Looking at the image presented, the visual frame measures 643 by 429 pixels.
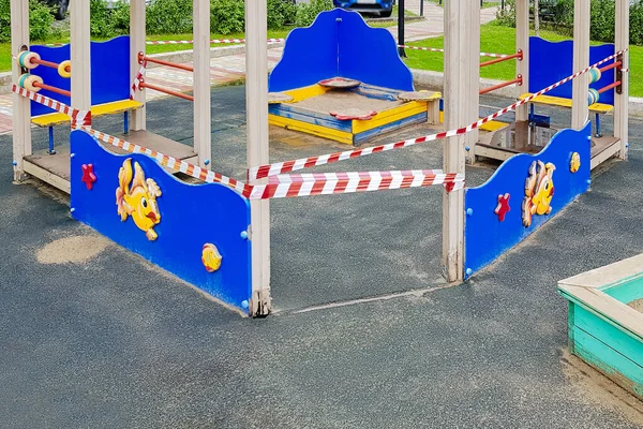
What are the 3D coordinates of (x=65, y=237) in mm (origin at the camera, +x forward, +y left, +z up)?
(7070, 2213, -200)

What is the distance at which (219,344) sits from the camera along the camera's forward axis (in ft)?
16.8

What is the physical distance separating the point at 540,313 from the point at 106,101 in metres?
5.82

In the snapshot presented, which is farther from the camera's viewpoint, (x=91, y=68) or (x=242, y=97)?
(x=242, y=97)

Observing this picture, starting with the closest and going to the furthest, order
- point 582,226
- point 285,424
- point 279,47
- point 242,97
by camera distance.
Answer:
point 285,424 < point 582,226 < point 242,97 < point 279,47

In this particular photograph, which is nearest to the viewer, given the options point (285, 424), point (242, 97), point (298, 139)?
point (285, 424)

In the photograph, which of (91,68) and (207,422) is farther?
(91,68)

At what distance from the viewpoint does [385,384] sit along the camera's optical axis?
4.64 metres

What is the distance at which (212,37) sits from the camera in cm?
1939

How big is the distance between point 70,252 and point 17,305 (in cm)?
106

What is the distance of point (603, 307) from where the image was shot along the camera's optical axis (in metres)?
4.55

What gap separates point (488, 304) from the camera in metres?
5.71

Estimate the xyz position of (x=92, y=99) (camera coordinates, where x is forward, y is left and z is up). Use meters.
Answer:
(9.12, 2.56, 1.29)

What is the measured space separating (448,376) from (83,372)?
2.14 m

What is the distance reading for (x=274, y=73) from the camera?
39.3 feet

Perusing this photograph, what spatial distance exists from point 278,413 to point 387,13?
2150 centimetres

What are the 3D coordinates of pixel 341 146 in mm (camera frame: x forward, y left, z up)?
(10305, -250, 859)

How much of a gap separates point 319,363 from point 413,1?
31.6 m

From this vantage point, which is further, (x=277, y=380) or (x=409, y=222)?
(x=409, y=222)

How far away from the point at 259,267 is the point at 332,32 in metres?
8.13

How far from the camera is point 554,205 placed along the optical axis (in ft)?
24.8

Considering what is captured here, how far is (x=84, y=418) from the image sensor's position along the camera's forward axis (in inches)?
169

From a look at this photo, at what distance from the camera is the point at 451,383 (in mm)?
4652
